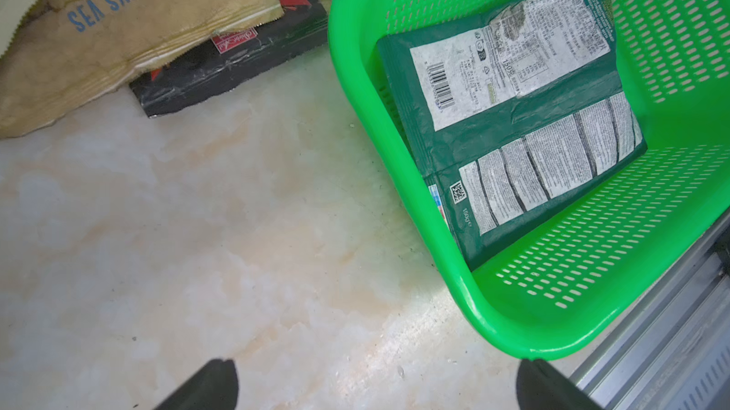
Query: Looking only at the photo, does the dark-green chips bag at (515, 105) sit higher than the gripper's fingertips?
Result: Yes.
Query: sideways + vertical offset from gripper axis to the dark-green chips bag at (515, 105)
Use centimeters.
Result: To line the gripper up with the dark-green chips bag at (515, 105) in its own frame, it should move 12.5 cm right and 3.5 cm up.
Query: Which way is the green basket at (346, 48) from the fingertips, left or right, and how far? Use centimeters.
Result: To be in line with the green basket at (346, 48), the fingertips should slide 1.2 cm left.
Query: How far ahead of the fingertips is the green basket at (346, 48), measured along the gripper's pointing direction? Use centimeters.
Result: The fingertips would draw level with the green basket at (346, 48) after a forward move of 12.4 cm.
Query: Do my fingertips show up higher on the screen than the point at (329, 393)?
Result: Yes.
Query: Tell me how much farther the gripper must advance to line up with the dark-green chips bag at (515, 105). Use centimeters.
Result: The remaining forward travel before the fingers are even with the dark-green chips bag at (515, 105) is 19.8 cm.
